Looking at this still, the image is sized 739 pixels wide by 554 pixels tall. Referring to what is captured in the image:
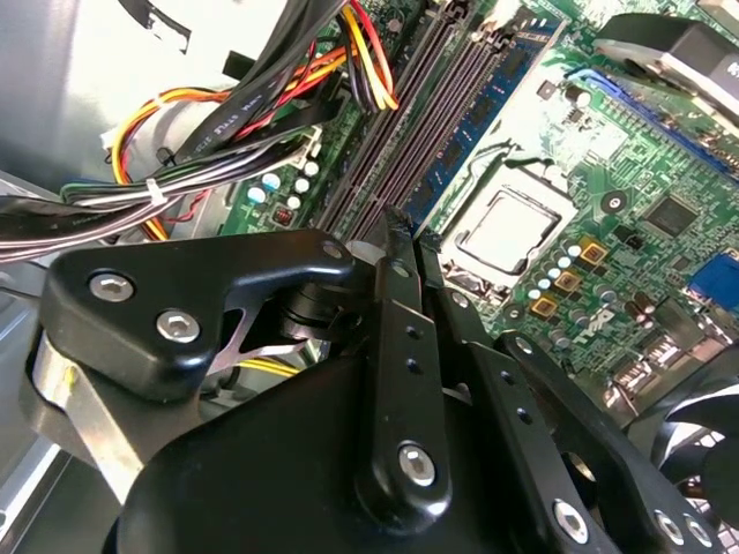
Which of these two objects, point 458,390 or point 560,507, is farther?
point 458,390

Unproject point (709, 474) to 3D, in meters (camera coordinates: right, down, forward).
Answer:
(0.138, 0.081, 0.183)

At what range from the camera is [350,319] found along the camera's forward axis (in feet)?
0.372

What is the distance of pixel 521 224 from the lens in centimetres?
21.2

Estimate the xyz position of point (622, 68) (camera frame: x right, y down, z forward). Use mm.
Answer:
(88, -71, 157)

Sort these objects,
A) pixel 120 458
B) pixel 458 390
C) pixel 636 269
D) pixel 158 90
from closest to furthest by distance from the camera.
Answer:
pixel 120 458 < pixel 458 390 < pixel 158 90 < pixel 636 269

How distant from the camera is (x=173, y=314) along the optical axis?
0.073m

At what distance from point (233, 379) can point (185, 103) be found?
16.3cm

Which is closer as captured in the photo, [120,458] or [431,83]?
[120,458]

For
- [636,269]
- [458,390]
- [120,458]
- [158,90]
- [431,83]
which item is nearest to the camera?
[120,458]

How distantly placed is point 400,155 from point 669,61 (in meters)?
0.101

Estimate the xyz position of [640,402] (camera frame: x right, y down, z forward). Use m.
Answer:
(0.156, 0.073, 0.259)

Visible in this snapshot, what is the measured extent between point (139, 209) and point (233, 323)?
0.076m

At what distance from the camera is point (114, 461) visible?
0.065m

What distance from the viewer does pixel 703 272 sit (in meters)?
0.230

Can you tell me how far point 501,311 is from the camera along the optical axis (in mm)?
246

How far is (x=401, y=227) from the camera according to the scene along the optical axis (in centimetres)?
15.8

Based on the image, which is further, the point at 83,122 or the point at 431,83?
the point at 83,122

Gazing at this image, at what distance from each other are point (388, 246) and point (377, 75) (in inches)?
1.91

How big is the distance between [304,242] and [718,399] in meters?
0.202

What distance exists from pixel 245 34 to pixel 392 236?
75mm

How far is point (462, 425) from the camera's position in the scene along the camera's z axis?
0.085 meters

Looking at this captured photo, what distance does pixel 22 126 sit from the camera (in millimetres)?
210
